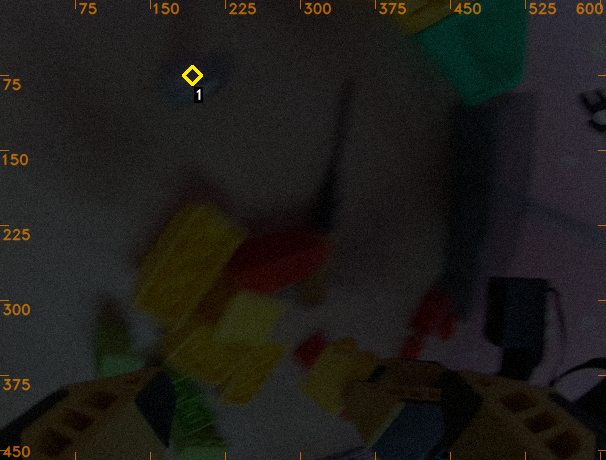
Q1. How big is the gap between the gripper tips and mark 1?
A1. 13.8 centimetres.

